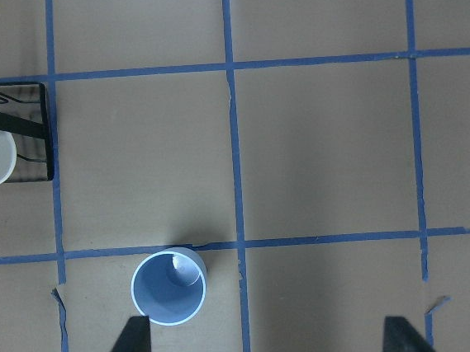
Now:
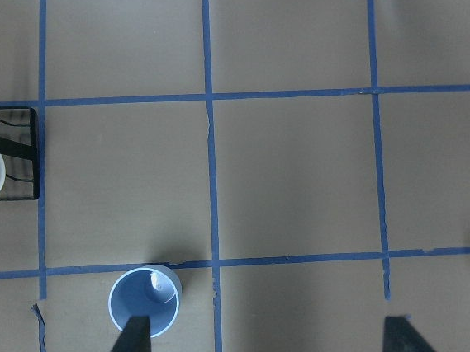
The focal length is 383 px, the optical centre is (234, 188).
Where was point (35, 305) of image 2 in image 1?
[54, 289]
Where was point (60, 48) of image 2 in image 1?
[69, 16]
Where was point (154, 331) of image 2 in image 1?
[181, 317]
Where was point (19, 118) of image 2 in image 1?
[28, 94]
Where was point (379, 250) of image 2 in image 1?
[416, 228]
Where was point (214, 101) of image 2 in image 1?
[235, 71]
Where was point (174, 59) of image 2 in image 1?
[191, 25]
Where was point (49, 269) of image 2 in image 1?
[67, 252]
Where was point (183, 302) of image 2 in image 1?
[209, 285]
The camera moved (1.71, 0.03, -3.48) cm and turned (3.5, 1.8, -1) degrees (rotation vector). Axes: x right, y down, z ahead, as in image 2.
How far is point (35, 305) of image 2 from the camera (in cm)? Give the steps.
Same point in image 1: (54, 289)
Lens distortion: small
Without the rotation = (54, 289) rotated by (-3.5, -1.8, 1) degrees = (34, 313)
Disparity in y = 313 − 305 = 8 px, too small to triangulate
Depth ≈ 52.6 cm
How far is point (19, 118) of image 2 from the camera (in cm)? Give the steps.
Same point in image 1: (28, 94)
Lens distortion: small
Without the rotation = (28, 94) rotated by (-3.5, -1.8, 1) degrees = (17, 113)
Disparity in y = 113 − 118 = -5 px, too small to triangulate
Depth ≈ 53.5 cm
